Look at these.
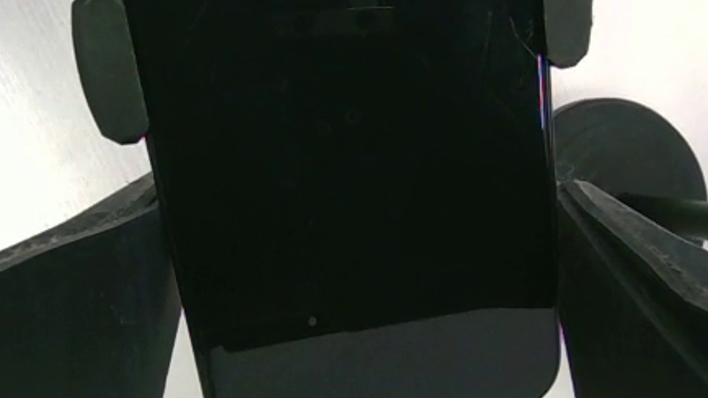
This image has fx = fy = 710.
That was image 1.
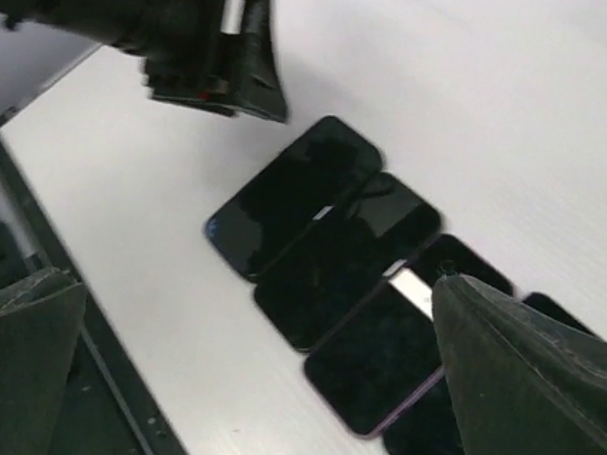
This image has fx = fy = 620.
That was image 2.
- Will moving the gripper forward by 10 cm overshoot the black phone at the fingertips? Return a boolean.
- true
